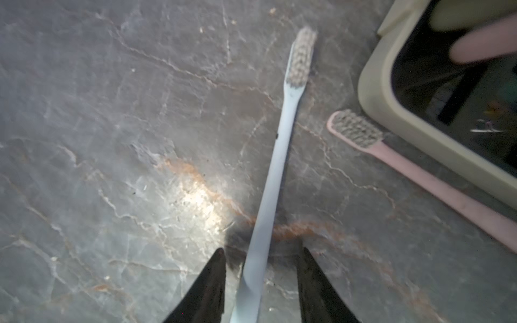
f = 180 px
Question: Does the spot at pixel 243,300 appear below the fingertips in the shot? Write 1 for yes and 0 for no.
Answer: 1

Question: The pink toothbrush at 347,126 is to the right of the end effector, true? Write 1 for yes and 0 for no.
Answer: 1

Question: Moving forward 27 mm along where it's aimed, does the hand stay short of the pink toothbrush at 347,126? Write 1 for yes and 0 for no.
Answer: 0

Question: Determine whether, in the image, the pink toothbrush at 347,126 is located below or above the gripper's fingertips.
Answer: above

